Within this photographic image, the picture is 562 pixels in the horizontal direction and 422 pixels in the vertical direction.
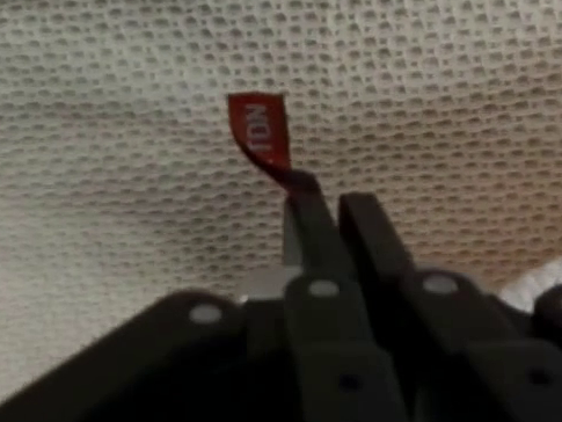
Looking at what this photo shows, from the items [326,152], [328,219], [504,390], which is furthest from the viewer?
[326,152]

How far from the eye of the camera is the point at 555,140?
9.95 inches

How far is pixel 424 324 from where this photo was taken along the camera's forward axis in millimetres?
119

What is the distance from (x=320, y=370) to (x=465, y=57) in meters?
0.160

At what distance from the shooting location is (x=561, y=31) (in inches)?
9.38

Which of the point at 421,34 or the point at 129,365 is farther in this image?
the point at 421,34

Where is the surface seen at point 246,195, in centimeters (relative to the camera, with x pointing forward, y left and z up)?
(26.3, 1.1, 0.5)

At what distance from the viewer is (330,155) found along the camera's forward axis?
0.256m

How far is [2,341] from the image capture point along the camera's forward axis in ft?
0.968

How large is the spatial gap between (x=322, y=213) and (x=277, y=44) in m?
0.092

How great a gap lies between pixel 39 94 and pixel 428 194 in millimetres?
121

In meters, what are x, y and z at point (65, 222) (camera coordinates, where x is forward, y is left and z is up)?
(0.268, 0.070, -0.004)

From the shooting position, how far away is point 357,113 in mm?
248

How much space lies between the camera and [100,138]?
0.253 m

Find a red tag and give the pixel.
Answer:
(261, 130)

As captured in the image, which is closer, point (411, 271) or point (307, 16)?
point (411, 271)

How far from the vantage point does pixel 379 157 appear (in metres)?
0.257

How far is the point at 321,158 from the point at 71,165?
7.7 centimetres
